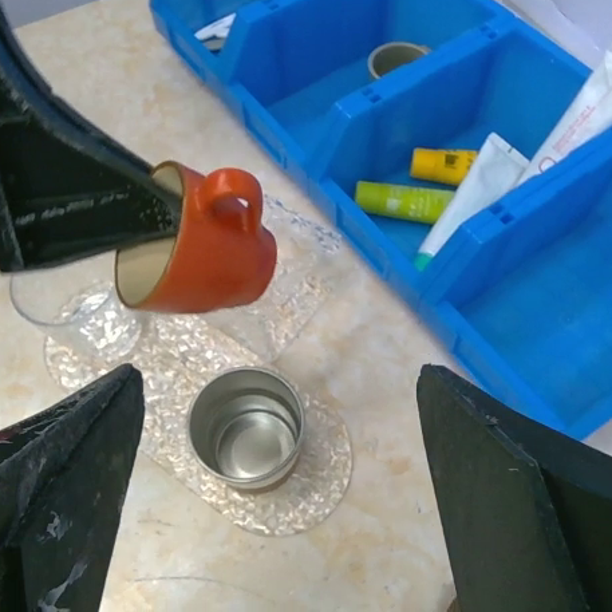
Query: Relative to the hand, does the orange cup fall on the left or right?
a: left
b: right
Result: a
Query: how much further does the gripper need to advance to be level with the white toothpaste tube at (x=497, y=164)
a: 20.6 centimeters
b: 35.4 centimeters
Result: b
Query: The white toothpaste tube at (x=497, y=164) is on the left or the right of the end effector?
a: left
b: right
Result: b
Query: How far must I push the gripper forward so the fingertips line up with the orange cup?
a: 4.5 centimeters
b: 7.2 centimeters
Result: b
